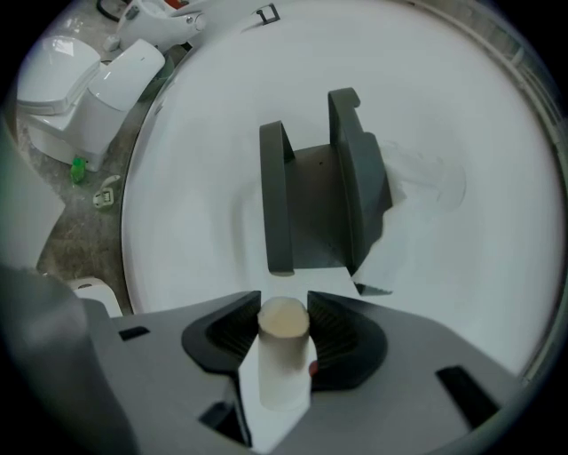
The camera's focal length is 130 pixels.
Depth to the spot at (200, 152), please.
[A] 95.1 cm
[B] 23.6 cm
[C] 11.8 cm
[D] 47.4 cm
[B]
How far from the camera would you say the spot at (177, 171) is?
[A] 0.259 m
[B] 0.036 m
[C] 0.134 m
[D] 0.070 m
[A]
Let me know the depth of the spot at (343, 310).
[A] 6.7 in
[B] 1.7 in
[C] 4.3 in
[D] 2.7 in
[D]
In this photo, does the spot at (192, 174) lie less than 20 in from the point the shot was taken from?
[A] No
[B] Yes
[B]
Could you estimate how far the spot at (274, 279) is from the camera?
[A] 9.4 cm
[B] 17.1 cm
[B]
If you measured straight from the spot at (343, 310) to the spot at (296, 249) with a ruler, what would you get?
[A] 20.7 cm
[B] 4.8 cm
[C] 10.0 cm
[C]
